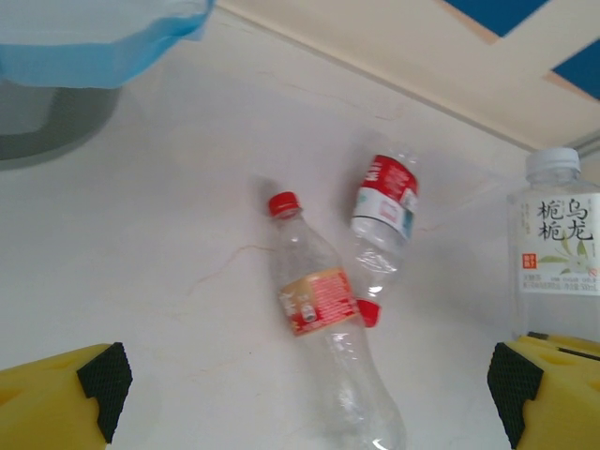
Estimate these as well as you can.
Is the spot at <564, 198> less than 50 cm away from where the picture was taken? Return JSON.

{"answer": true}

The spot at <157, 109> is how far from the camera in cm? Return JSON.

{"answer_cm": 35.5}

Work out how far the spot at <367, 204> is from the spot at <67, 148>. I need it in cm. Return JSON.

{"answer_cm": 28.4}

How much distance lies between the spot at <302, 295> and the spot at <157, 109>, point to point in cm? Return JSON.

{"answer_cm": 22.6}

